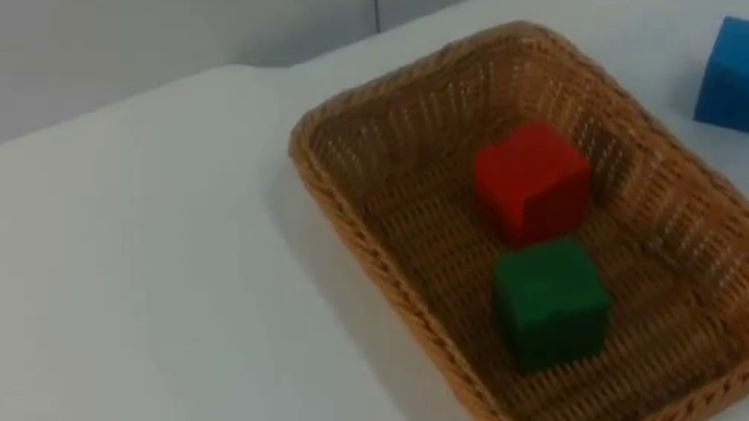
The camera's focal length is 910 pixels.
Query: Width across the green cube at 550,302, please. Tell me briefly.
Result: Maybe 6.3 cm.
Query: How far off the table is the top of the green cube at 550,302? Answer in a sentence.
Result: It reaches 6.2 cm.
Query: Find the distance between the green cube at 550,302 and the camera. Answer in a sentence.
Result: The camera is 47.8 cm from the green cube at 550,302.
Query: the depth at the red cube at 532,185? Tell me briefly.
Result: Close to 52.5 cm.
